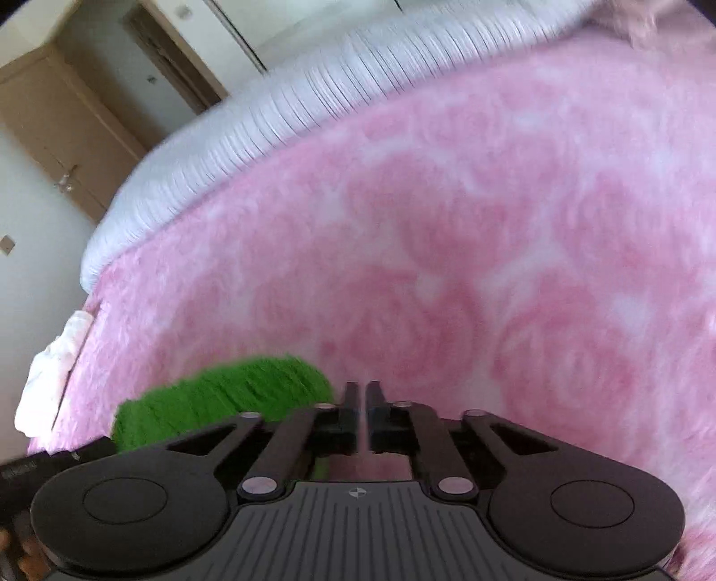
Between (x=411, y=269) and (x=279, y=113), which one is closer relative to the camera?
(x=411, y=269)

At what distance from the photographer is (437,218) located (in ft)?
0.798

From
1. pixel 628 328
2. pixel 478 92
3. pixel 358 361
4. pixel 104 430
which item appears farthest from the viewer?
pixel 478 92

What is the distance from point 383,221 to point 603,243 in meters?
0.175

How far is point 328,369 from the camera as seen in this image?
0.668 ft

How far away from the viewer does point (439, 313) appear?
7.46 inches

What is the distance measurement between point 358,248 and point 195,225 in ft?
1.340

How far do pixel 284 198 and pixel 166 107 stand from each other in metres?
2.233

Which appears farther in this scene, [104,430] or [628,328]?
[104,430]

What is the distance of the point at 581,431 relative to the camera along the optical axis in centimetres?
11.1

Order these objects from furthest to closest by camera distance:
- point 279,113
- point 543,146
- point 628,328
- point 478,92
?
point 279,113 → point 478,92 → point 543,146 → point 628,328

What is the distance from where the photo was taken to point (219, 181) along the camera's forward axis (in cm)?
60.4

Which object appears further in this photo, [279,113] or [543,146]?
[279,113]

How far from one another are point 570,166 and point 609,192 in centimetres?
4.5

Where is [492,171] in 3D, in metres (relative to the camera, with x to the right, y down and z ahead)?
(0.113, -0.117, 0.246)

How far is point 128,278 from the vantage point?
1.979ft

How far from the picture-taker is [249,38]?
3.776 feet

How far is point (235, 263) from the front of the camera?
360mm

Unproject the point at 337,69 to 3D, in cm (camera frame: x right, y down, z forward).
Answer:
(-3.4, -41.1, 45.6)

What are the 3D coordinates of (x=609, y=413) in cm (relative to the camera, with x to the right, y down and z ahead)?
(10.8, 4.4, 10.8)

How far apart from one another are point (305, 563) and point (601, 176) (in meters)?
0.274

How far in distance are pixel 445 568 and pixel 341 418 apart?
0.064 meters

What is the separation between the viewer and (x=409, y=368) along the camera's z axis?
0.177m
